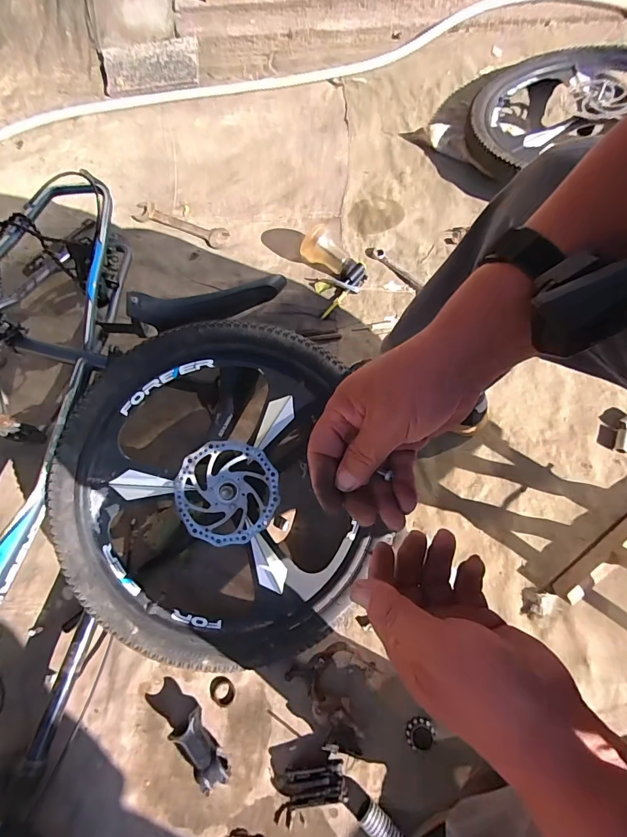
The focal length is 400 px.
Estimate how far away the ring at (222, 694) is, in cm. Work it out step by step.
Edge pixels: (222, 675), (222, 708)
Real size ~ 5.1 cm
Size in the image = 708 - 675 = 33 px
Distance = focal length * real size / size in the image = 400 * 5.1 / 33 = 61.8 cm
